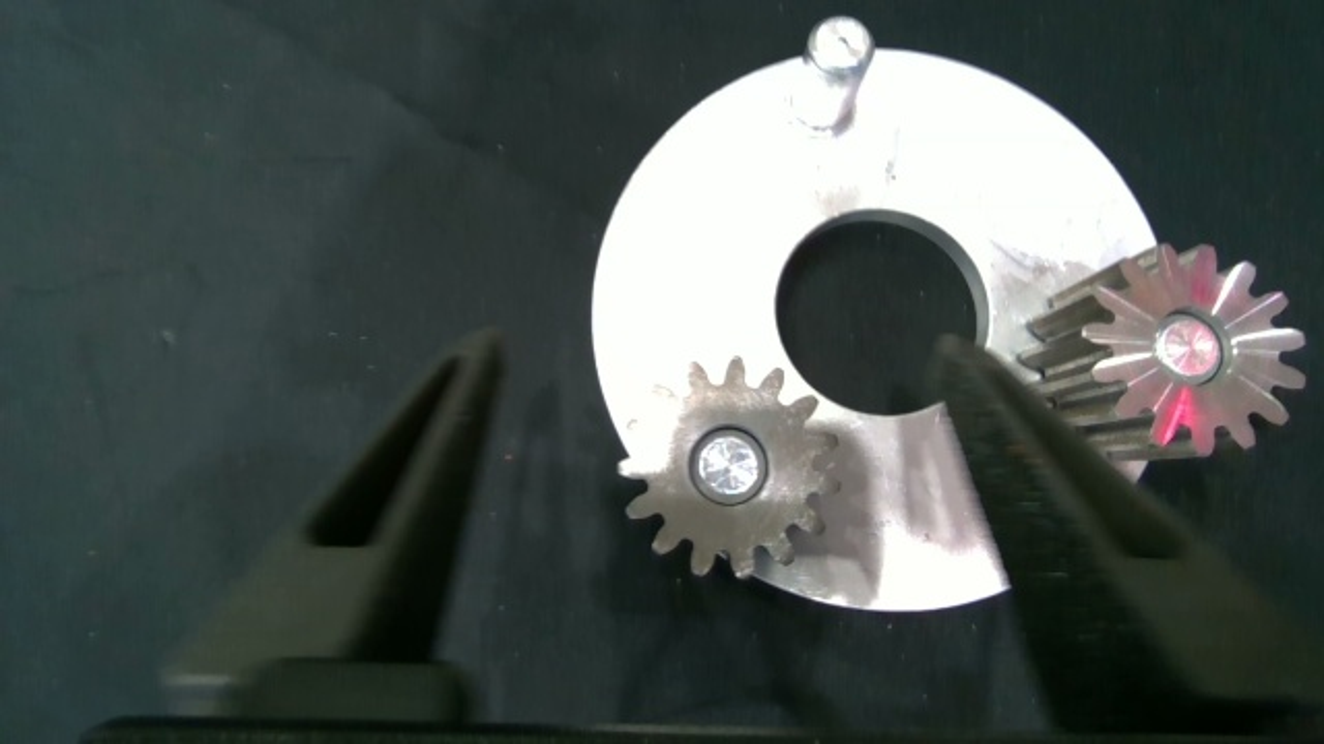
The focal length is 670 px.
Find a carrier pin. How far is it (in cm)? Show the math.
Position in the image: (723, 463)
Opposite edges: (729, 428), (729, 505)
Size in pixels = 505 - 428 = 77 px
True size ~ 1.6 cm
Distance from the camera = focal length * true size / size in pixels = 670 * 1.6 / 77 = 13.9 cm
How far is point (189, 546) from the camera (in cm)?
16.2
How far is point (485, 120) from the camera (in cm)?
17.8
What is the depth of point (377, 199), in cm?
17.5
